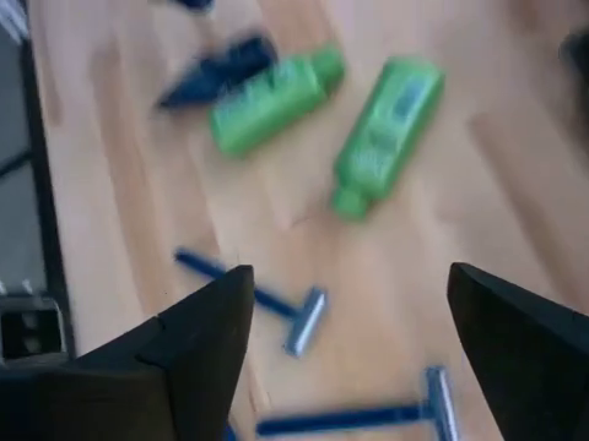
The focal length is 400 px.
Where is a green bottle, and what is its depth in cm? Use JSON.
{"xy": [287, 91], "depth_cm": 25.1}
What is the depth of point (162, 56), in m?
0.333
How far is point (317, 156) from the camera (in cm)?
26.5
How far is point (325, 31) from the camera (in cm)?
28.3
